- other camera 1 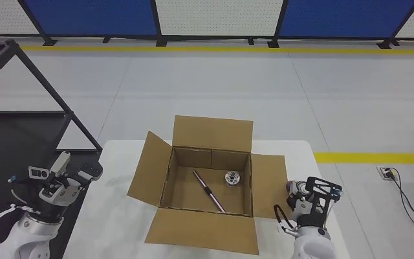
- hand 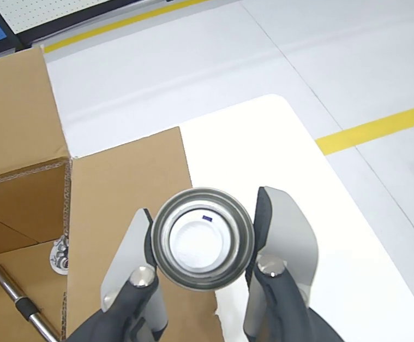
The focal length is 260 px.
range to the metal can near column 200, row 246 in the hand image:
0.095 m
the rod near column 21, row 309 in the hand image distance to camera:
0.334 m
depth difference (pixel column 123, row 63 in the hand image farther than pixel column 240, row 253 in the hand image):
1.660 m
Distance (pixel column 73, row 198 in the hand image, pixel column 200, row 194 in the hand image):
0.204 m
